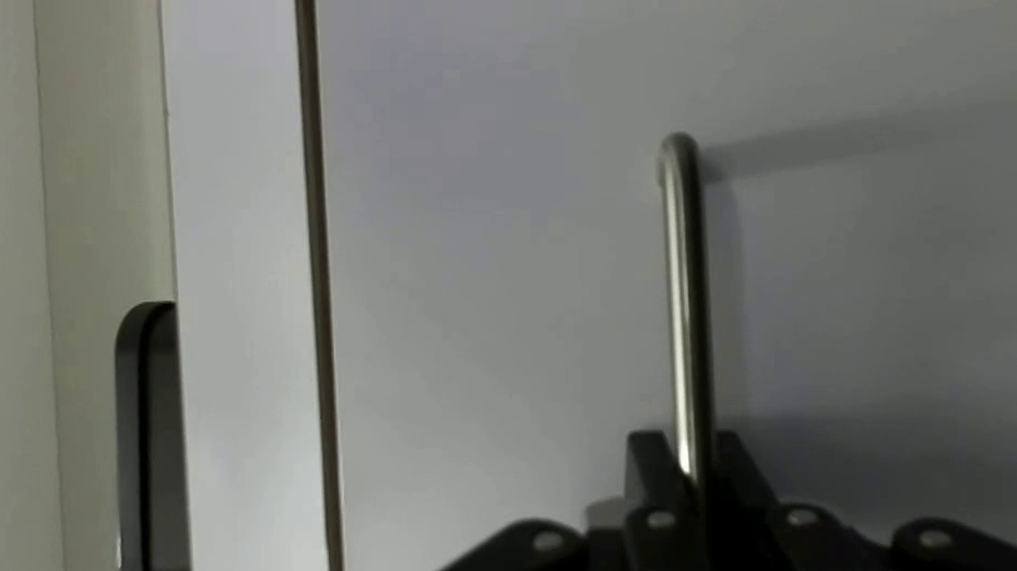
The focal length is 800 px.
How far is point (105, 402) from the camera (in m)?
0.861
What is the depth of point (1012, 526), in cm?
16.9
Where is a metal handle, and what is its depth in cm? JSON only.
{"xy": [682, 295], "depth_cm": 16.9}
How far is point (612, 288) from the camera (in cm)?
18.5
